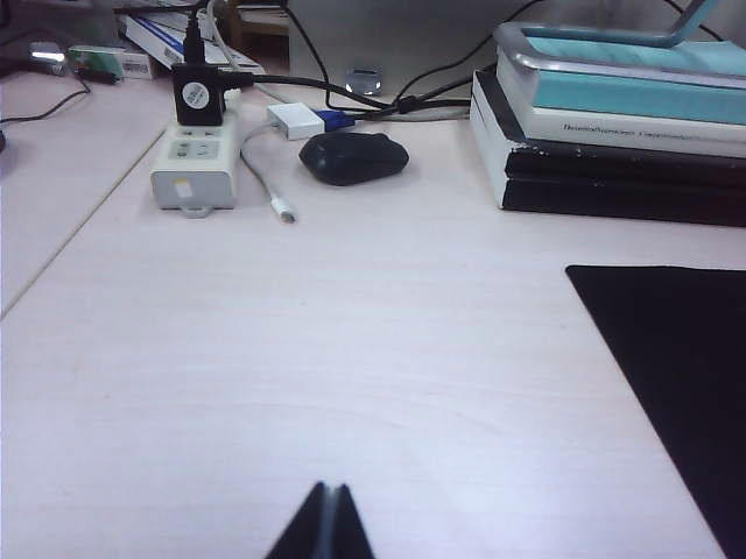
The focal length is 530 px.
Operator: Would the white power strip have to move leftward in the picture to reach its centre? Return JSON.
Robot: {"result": "no"}
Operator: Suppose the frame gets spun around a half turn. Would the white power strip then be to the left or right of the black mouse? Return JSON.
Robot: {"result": "right"}
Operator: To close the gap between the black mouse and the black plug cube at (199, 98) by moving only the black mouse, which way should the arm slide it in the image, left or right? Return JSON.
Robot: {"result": "left"}
